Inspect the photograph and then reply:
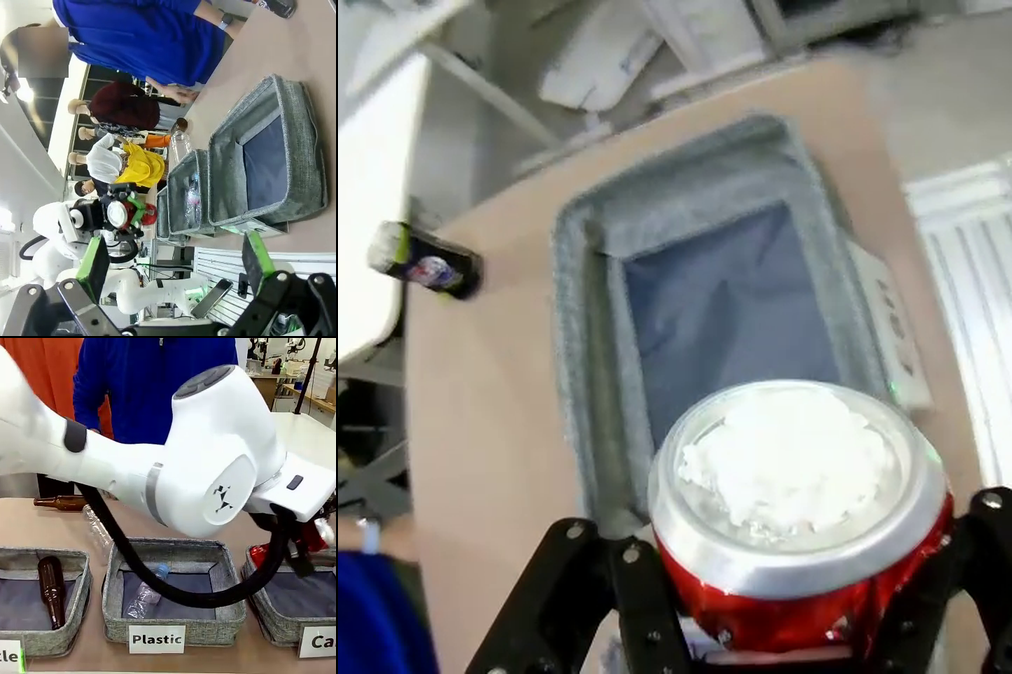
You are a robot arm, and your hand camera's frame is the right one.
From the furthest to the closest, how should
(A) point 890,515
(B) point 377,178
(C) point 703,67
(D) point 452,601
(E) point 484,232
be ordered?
(C) point 703,67, (B) point 377,178, (E) point 484,232, (D) point 452,601, (A) point 890,515

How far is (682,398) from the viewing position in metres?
0.408

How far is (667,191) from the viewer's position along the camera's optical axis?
0.421 metres

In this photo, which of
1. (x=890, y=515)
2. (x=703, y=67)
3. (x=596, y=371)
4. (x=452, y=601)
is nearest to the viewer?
(x=890, y=515)

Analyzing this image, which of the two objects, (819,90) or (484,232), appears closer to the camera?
(819,90)

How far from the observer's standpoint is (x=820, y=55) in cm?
135.7

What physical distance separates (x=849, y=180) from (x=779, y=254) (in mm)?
89

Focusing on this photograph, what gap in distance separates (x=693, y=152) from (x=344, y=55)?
1.757 m

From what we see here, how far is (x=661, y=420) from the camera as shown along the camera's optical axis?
40.9 cm

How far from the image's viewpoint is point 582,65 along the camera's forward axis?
169.9cm

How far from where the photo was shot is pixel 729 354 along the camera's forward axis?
0.401 m

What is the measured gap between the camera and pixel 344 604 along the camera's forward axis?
0.474m

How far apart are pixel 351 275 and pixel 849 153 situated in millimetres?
724

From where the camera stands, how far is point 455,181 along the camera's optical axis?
180.4 centimetres

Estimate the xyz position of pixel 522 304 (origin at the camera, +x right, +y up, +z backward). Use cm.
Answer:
(-15.8, 3.4, -51.1)

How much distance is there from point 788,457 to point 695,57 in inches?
64.02

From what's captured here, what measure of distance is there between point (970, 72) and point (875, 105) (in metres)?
0.321

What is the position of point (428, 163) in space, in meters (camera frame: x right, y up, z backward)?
(-0.930, 0.654, -1.691)

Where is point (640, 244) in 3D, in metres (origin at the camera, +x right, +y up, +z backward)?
(-0.031, 0.082, -0.447)

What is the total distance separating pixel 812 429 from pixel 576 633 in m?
0.071

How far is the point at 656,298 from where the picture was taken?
43.7 cm

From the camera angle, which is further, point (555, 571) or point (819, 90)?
point (819, 90)

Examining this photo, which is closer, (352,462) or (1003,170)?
(1003,170)
